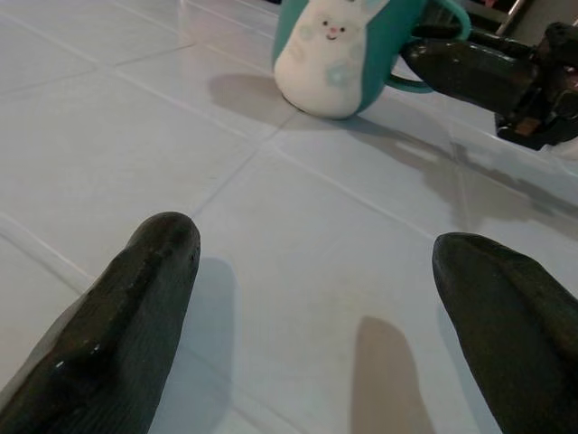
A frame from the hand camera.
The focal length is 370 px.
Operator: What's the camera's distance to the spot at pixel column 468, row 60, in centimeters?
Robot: 19.4
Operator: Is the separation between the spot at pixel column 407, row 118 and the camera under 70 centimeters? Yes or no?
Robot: yes
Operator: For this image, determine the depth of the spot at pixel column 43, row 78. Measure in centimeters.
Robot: 18.1
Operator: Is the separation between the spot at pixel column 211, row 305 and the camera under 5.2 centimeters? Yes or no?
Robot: no
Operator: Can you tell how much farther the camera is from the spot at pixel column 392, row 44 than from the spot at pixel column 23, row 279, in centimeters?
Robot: 10.5
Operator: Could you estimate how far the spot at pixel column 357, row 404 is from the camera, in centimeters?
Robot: 9.9
